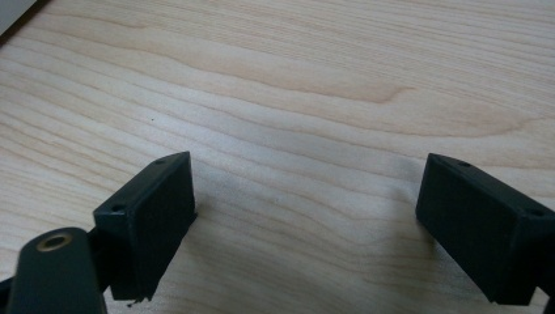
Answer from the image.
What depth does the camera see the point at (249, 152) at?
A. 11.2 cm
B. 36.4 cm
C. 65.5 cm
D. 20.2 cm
A. 11.2 cm
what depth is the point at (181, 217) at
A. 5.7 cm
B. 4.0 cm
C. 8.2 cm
C. 8.2 cm
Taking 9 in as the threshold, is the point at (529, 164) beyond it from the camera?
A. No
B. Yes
A. No
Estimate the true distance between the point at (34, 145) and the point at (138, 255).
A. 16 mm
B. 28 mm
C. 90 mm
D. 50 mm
C. 90 mm
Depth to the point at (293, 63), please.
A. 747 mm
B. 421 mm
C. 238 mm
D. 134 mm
D. 134 mm
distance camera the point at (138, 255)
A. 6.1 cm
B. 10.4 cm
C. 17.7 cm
A. 6.1 cm
